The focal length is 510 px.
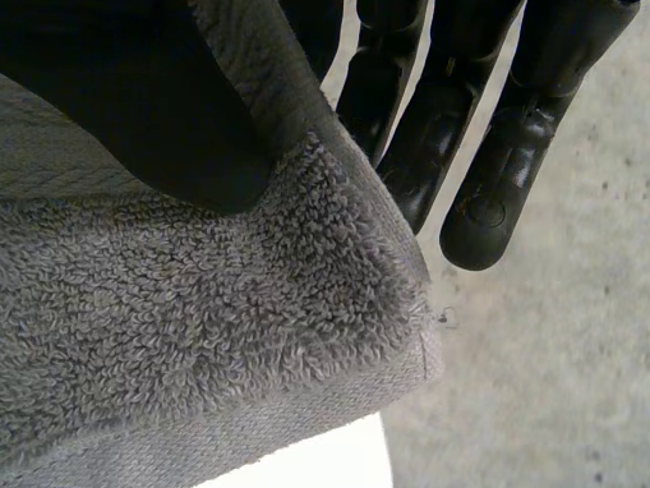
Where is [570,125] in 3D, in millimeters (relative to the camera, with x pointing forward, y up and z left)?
(485, 113, -235)

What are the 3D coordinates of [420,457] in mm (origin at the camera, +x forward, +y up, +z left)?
(574, -247, -111)

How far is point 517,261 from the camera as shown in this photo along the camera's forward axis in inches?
20.30

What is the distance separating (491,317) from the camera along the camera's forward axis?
0.531m

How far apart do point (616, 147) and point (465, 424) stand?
32.4 cm

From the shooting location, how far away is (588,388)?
1.671ft

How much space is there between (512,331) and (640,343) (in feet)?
0.386

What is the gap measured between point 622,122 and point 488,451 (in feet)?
1.196

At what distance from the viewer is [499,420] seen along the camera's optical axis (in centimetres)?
54.1

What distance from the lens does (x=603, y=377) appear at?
504 millimetres

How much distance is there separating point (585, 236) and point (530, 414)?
0.195 m

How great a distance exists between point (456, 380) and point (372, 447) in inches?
4.99

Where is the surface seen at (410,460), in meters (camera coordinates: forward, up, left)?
(0.577, -0.251, -0.099)

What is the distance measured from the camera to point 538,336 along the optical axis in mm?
518

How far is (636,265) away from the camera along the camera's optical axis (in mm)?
482

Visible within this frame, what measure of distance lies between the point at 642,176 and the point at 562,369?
0.204m

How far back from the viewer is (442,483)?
57.1cm

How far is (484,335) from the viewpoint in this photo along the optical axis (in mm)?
535
